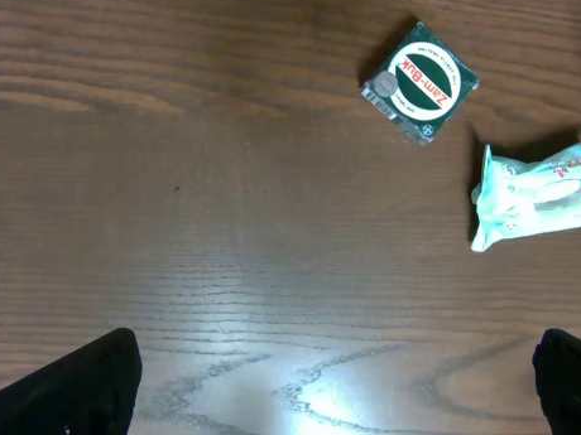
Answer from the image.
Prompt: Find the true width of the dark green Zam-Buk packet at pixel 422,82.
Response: 6.0 centimeters

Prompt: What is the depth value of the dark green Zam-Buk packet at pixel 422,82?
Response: 29.7 centimeters

